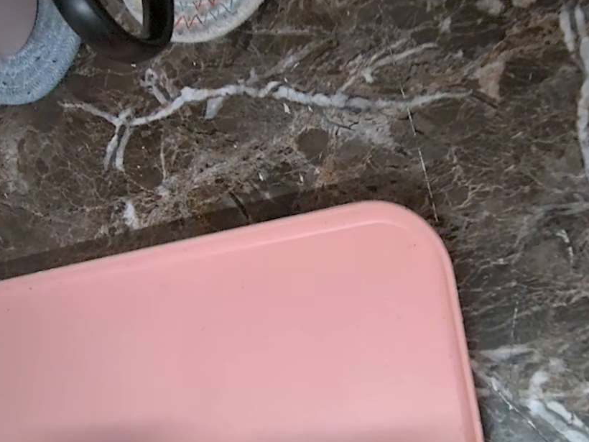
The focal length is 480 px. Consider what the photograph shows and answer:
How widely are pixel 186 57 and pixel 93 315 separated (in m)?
0.144

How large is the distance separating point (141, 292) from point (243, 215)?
0.241 ft

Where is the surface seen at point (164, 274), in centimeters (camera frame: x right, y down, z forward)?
(-6.6, 2.6, 26.8)

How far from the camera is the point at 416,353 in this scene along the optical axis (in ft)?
0.689

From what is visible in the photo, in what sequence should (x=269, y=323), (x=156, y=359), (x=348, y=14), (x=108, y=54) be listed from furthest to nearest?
(x=156, y=359)
(x=269, y=323)
(x=348, y=14)
(x=108, y=54)

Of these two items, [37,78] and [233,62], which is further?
[37,78]

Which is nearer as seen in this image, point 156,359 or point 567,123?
point 567,123

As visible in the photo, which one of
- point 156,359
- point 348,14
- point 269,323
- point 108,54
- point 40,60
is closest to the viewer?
point 108,54

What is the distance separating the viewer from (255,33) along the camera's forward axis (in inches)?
9.58

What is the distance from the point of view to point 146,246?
277mm

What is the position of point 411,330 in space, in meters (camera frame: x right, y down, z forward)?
(0.053, 0.046, 0.211)

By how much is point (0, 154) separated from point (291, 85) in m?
0.198

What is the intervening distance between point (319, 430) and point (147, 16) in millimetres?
187

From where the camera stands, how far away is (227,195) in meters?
0.254

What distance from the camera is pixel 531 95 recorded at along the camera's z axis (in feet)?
0.616

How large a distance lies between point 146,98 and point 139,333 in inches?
4.68

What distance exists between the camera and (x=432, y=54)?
205 millimetres

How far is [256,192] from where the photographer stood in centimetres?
24.7

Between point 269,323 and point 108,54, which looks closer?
point 108,54

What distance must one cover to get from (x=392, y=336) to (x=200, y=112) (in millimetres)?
144

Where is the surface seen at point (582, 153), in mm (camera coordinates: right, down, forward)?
(116, -25, 180)

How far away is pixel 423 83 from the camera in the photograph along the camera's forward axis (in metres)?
0.208

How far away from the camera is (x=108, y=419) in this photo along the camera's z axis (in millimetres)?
289
